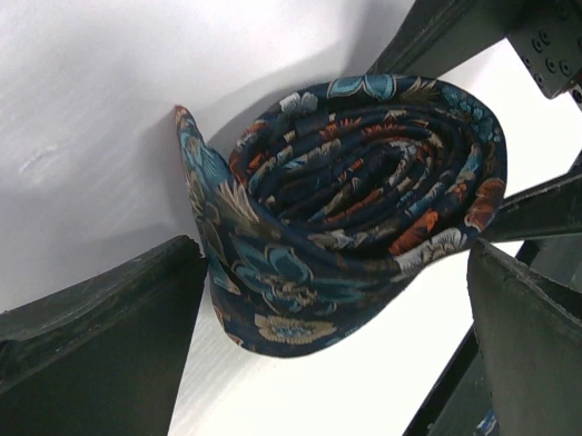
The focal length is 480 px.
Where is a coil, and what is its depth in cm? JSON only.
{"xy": [361, 180], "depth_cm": 17.9}
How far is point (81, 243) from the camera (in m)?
0.147
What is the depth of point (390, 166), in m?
0.184
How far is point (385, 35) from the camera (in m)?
0.217
